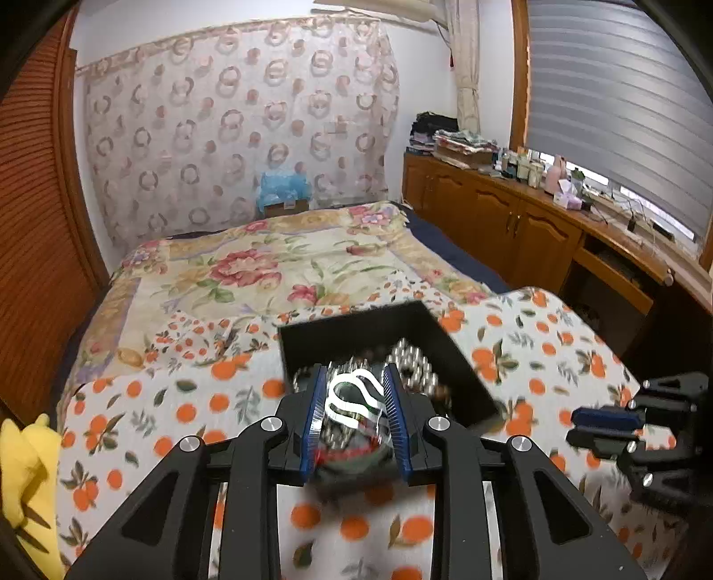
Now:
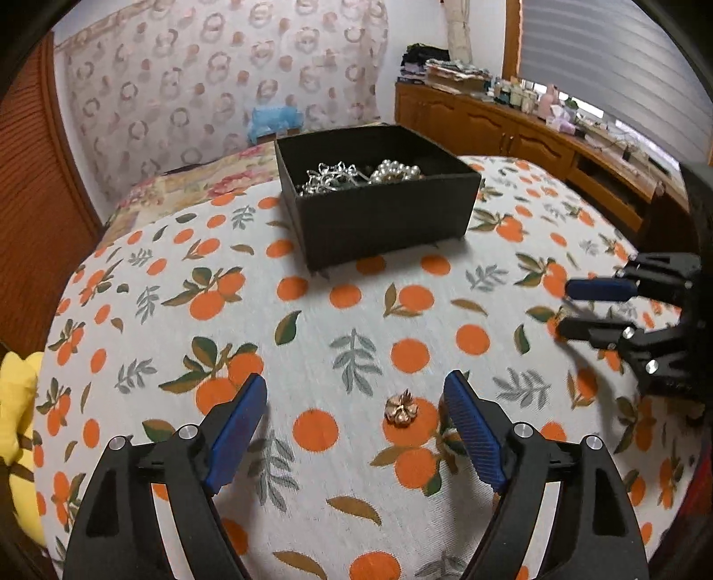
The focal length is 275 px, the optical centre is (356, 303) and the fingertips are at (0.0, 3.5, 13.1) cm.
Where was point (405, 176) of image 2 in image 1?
[424, 389]
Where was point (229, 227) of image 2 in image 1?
[233, 418]
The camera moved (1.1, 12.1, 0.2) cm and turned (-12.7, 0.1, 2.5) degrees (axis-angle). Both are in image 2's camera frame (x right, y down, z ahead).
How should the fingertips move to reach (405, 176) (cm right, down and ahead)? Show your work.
Match in image 1: (424, 389)
Lens distortion: too large to triangulate
Estimated depth ≈ 19.8 cm
Right of the camera ≈ 3.9 cm
Down from the camera ≈ -10.0 cm
From the fingertips = (right, down, depth) - fingertips = (3.9, -10.0, 19.8) - (0.0, 3.5, 13.1) = (3.9, -13.5, 6.7) cm
Would the fingertips close on that exact spot? no
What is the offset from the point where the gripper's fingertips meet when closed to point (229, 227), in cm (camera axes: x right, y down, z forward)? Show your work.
Match in image 1: (233, 418)
Lens distortion: too large to triangulate
Estimated depth ≈ 21.6 cm
Right of the camera ≈ -11.1 cm
Down from the camera ≈ -6.6 cm
From the fingertips = (right, down, depth) - fingertips = (-11.1, -6.6, 21.6) - (0.0, 3.5, 13.1) = (-11.1, -10.1, 8.5) cm
Would the fingertips close on that exact spot? no
